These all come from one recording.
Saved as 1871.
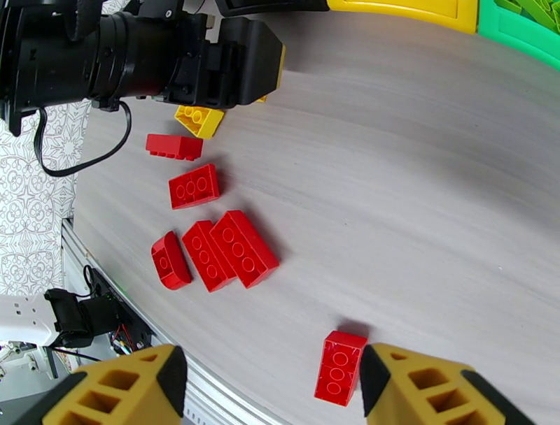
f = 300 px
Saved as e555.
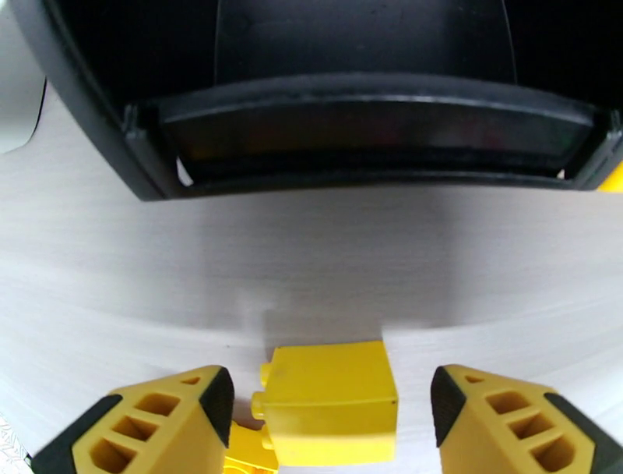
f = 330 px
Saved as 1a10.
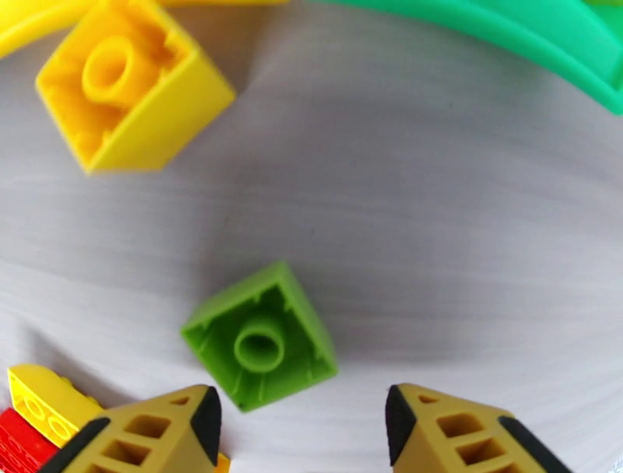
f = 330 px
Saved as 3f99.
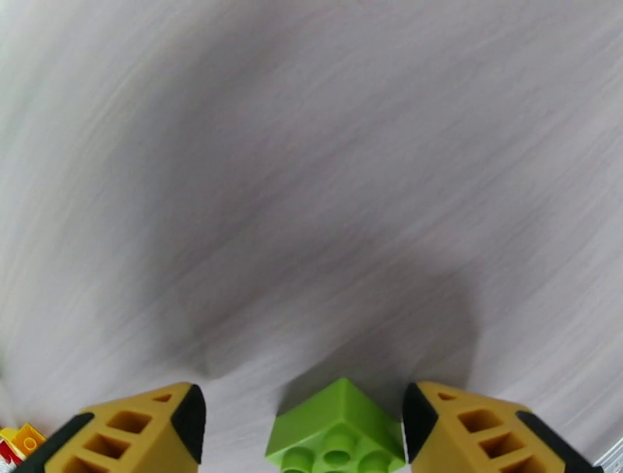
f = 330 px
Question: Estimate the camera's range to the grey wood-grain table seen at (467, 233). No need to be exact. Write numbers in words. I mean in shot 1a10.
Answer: ten centimetres

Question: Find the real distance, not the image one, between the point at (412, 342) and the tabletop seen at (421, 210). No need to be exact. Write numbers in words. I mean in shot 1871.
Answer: eleven centimetres

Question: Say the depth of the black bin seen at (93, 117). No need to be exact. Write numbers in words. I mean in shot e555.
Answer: four centimetres

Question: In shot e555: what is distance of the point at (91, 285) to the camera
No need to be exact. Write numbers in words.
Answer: ten centimetres

